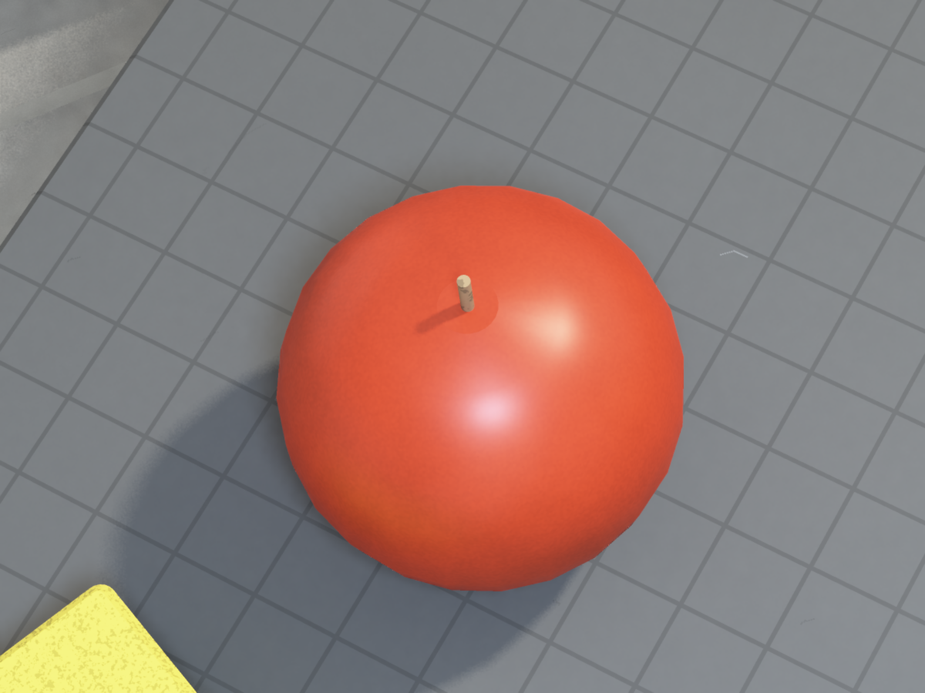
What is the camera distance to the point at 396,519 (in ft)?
1.784

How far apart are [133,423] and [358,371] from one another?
0.089m

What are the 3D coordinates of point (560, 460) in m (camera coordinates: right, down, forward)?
(0.018, 0.021, 0.537)

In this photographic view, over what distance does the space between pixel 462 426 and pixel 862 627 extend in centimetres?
10.2

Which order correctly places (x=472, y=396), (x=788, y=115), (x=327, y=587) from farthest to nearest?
(x=788, y=115), (x=327, y=587), (x=472, y=396)

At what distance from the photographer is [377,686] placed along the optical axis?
58.5cm

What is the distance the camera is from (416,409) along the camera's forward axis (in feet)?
1.755

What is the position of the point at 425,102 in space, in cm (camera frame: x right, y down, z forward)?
(-0.8, -5.3, 64.1)

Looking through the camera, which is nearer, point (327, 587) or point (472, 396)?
point (472, 396)

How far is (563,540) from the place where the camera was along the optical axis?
54.8 cm

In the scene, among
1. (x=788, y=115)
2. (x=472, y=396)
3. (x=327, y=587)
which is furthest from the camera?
(x=788, y=115)

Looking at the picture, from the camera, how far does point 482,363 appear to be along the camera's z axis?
534 mm

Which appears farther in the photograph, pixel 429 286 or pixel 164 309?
pixel 164 309

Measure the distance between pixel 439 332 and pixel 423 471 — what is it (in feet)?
0.084

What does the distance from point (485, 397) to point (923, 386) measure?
0.376 ft

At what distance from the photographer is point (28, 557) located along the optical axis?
602 mm

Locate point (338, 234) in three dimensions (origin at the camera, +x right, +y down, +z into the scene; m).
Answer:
(-0.026, -0.024, 0.628)

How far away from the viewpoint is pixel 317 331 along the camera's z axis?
1.803 ft

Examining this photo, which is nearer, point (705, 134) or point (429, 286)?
point (429, 286)

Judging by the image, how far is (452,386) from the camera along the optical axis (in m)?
0.534

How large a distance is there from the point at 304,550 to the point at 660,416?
0.088 m

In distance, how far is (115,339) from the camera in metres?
0.622

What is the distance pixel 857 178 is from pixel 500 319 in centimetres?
12.1
